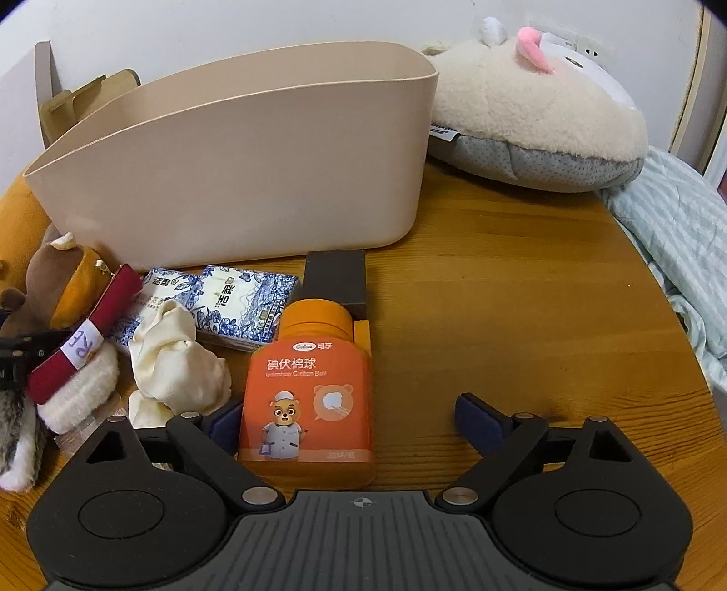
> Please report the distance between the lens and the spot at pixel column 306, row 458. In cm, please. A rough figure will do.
10 cm
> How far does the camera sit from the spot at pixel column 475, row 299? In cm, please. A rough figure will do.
20 cm
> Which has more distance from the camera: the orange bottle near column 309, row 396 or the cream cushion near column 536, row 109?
The cream cushion
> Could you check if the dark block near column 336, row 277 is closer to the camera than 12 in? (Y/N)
Y
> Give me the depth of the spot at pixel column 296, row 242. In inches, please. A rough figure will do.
8 in
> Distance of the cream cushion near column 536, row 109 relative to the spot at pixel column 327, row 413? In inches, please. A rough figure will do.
9 in
